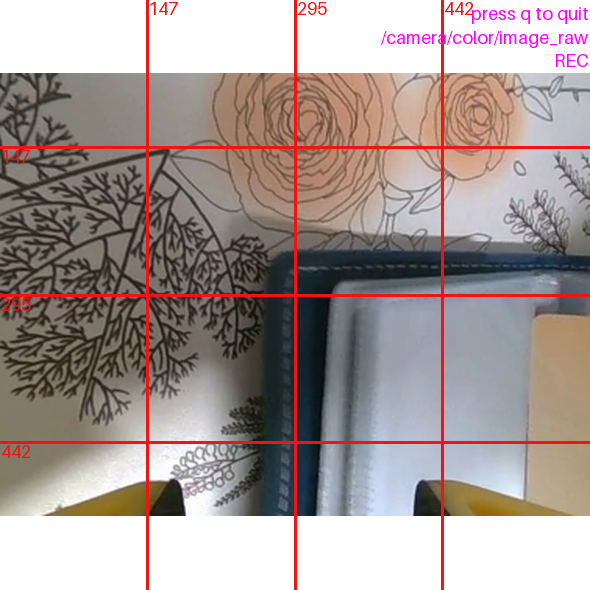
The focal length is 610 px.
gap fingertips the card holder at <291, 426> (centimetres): 2.3
